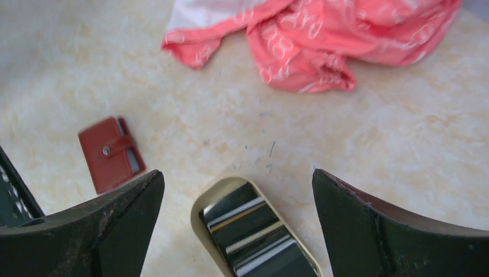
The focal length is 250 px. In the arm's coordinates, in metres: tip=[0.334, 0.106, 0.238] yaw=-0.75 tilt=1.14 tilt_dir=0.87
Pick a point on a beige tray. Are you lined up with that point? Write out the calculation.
Beige tray: pixel (228, 184)
Where the gripper would land, going straight down: (255, 194)
Error right in the picture ≈ -0.037 m
Error up in the picture ≈ 0.013 m
Picture right, in the arm's axes = (cos(yaw), sin(yaw)) = (cos(-0.75), sin(-0.75)) = (0.732, -0.682)
Picture up, in the arm's axes = (-sin(yaw), cos(yaw)) = (0.682, 0.732)
Move = error right · picture right + error up · picture up = -0.037 · (0.732, -0.682) + 0.013 · (0.682, 0.732) = (-0.018, 0.035) m
New position = tip + move = (0.334, 0.106) + (-0.018, 0.035) = (0.316, 0.141) m
Distance to move = √((-0.018)² + 0.035²) = 0.039 m
Lined up (within 0.02 m)? 0.039 ≥ 0.02, so no
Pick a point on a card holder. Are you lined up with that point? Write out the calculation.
Card holder: pixel (111, 152)
Where the gripper would land, going straight down: (255, 194)
Error right in the picture ≈ -0.216 m
Error up in the picture ≈ 0.061 m
Picture right, in the arm's axes = (cos(yaw), sin(yaw)) = (cos(-0.75), sin(-0.75)) = (0.732, -0.682)
Picture up, in the arm's axes = (-sin(yaw), cos(yaw)) = (0.682, 0.732)
Move = error right · picture right + error up · picture up = -0.216 · (0.732, -0.682) + 0.061 · (0.682, 0.732) = (-0.117, 0.192) m
New position = tip + move = (0.334, 0.106) + (-0.117, 0.192) = (0.217, 0.298) m
Distance to move = √((-0.117)² + 0.192²) = 0.225 m
Lined up (within 0.02 m)? 0.225 ≥ 0.02, so no
